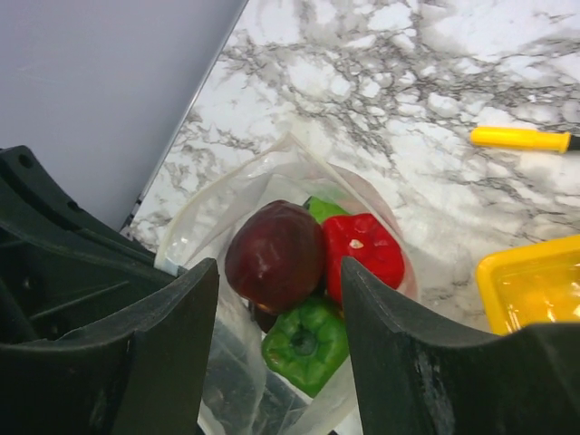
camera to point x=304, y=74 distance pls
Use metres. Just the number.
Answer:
0.497
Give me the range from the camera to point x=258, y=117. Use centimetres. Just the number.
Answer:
52.2
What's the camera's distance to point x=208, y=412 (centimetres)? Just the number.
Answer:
20.1
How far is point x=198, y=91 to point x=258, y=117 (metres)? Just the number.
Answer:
0.160
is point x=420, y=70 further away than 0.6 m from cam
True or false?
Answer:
false
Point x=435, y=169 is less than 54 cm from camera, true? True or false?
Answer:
true
